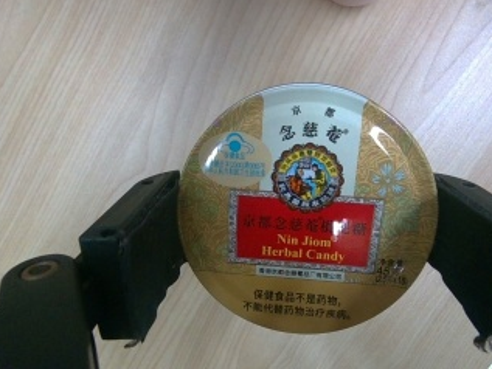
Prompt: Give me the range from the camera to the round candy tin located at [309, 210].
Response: approximately 8.5 cm

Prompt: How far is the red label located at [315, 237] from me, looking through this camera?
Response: approximately 8.7 cm

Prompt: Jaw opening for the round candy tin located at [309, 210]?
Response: approximately 6.6 cm

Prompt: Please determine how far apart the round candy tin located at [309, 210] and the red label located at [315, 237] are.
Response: approximately 0.8 cm

